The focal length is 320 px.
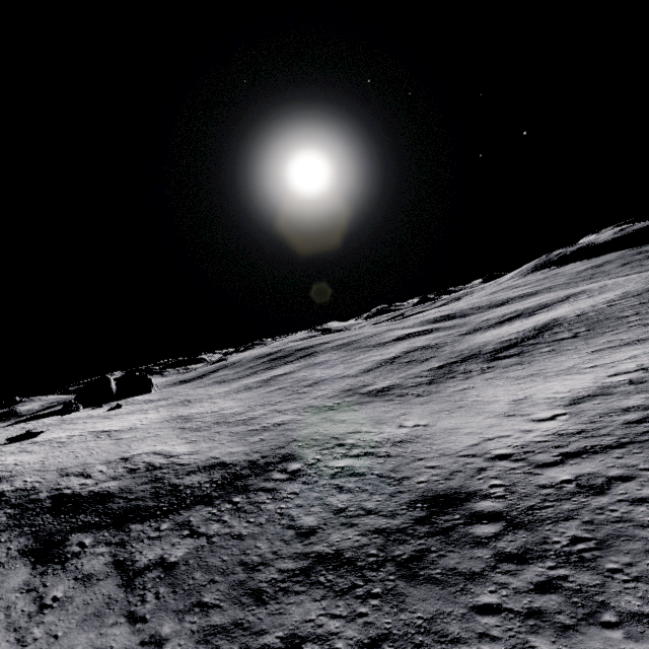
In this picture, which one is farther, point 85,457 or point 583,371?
point 85,457

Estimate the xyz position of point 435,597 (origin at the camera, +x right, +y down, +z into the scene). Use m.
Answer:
(3.50, 8.61, 10.22)

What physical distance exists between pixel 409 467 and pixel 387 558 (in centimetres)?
632

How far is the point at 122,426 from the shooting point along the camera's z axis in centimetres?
4456

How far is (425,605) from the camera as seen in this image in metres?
10.1

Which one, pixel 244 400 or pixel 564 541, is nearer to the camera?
pixel 564 541

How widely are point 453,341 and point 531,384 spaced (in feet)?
92.7

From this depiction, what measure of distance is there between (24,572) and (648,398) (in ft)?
113

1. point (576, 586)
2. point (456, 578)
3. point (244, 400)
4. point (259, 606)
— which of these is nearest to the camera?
point (576, 586)

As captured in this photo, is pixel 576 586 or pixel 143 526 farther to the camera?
pixel 143 526

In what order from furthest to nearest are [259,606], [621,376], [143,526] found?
[621,376]
[143,526]
[259,606]

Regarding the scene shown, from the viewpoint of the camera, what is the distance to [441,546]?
39.8 ft

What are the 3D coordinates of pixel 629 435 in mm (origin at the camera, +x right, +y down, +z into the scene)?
(14093, 5135, 15008)

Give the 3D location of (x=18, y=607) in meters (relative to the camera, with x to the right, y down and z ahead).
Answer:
(-13.83, 12.82, 14.68)

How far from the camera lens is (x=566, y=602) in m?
8.84

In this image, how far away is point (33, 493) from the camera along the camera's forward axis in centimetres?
2466

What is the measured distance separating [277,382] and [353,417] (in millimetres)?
34089

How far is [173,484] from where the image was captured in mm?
23547

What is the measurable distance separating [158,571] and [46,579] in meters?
6.29

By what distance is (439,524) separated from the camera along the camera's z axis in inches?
521

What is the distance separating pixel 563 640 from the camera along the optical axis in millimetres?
8031

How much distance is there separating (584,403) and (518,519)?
11.5 m

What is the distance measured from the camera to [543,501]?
12656 millimetres
